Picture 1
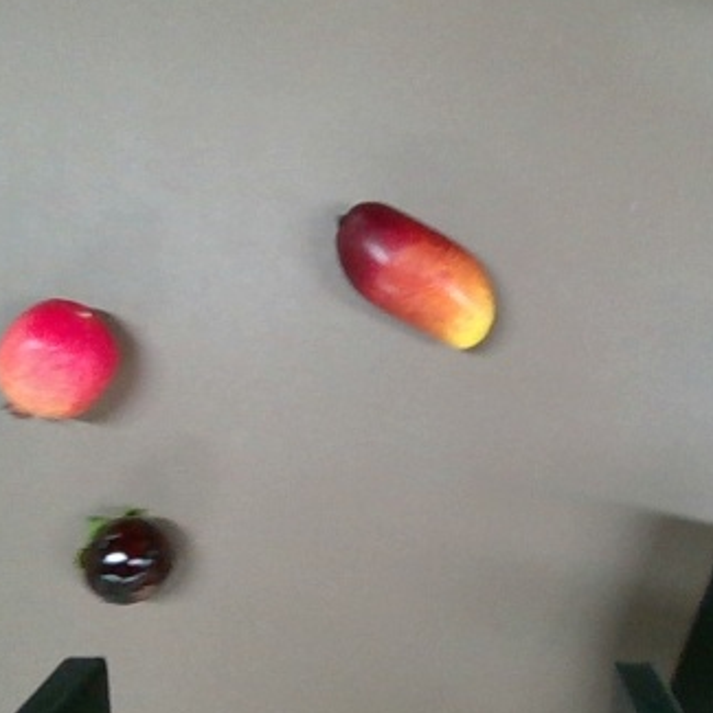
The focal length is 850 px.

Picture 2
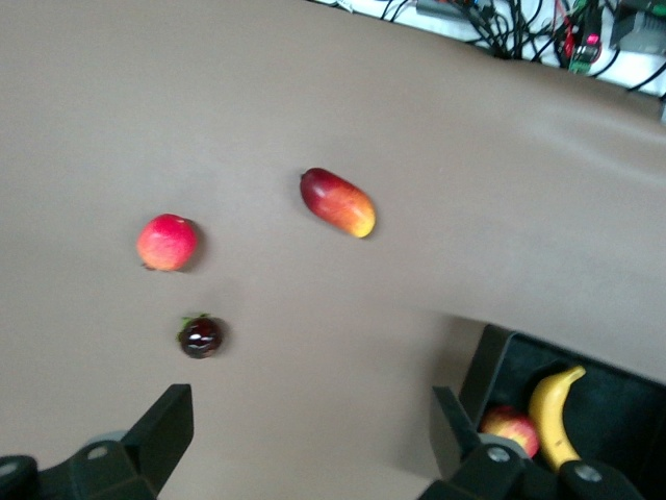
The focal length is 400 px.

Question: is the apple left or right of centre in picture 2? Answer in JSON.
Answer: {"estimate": "left"}

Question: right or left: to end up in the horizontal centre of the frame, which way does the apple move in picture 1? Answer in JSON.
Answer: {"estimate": "right"}

